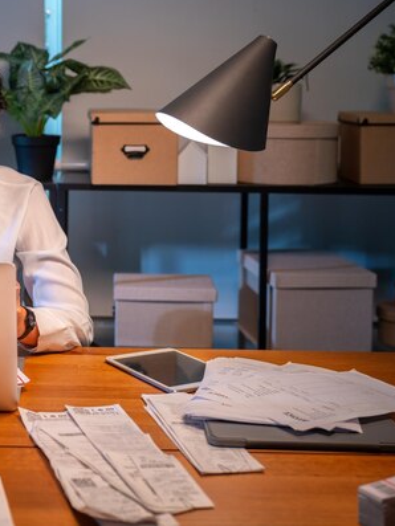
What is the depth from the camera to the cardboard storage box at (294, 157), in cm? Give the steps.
Opposite edges: (237, 153), (338, 153)
Real span across the view ≈ 33.2 cm
Apparent span = 338 − 237 = 101 px
Focal length ≈ 1070 px
Depth = focal length × real span / apparent span = 1070 × 33.2 / 101 = 351.7 cm
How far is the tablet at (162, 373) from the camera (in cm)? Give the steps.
Opposite edges: (113, 355), (195, 390)
Real span across the view ≈ 16.2 cm
Apparent span = √((195 − 113)² + (390 − 355)²) = 89 px
Depth = focal length × real span / apparent span = 1070 × 16.2 / 89 = 194.8 cm
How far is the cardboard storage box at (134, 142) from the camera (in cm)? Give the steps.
Opposite edges: (90, 147), (178, 147)
Real span across the view ≈ 28.7 cm
Apparent span = 178 − 90 = 88 px
Depth = focal length × real span / apparent span = 1070 × 28.7 / 88 = 349.0 cm
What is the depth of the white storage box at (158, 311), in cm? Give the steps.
Opposite edges: (113, 310), (213, 310)
Real span across the view ≈ 32.7 cm
Apparent span = 213 − 113 = 100 px
Depth = focal length × real span / apparent span = 1070 × 32.7 / 100 = 349.9 cm
